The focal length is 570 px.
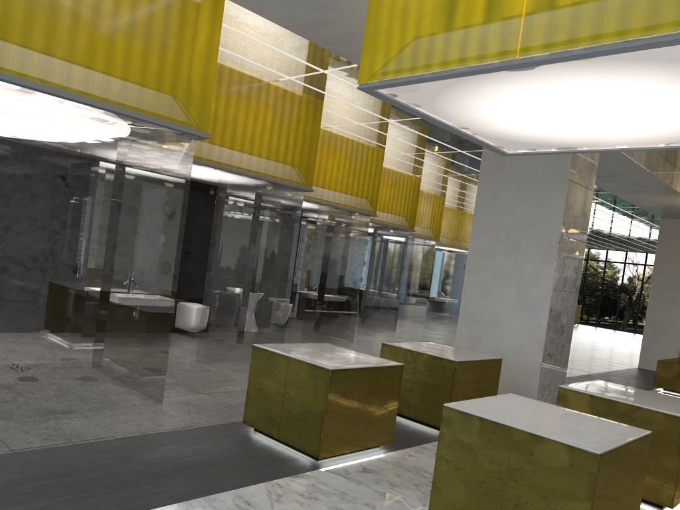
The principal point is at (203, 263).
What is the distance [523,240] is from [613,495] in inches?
269

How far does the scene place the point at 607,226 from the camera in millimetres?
28747

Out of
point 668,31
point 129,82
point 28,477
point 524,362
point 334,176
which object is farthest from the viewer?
point 334,176

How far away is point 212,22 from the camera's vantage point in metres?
7.86

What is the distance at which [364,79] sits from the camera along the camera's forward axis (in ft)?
18.6

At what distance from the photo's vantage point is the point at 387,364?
722 cm

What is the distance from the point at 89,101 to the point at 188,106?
5.00ft

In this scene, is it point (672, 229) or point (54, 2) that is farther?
point (672, 229)

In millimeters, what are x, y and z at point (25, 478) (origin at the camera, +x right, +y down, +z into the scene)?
(-1647, 1993, 5258)

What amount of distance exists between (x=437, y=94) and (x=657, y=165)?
456 inches

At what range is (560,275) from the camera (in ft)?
34.1

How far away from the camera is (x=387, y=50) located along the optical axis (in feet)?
18.0

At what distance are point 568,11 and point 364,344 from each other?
13.7 m

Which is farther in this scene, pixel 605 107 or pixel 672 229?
pixel 672 229

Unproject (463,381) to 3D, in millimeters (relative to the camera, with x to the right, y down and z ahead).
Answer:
(3914, 1771, 8517)

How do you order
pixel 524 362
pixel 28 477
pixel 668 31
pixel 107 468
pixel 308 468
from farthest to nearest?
pixel 524 362 > pixel 308 468 > pixel 107 468 > pixel 28 477 > pixel 668 31

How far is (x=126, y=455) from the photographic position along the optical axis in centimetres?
611

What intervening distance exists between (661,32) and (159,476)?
215 inches

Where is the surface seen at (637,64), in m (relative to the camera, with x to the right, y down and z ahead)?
(3.32, -1.51, 4.31)

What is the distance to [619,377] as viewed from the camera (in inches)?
675

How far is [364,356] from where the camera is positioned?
7615 mm

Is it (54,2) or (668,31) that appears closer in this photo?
(668,31)

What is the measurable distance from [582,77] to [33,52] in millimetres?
5366
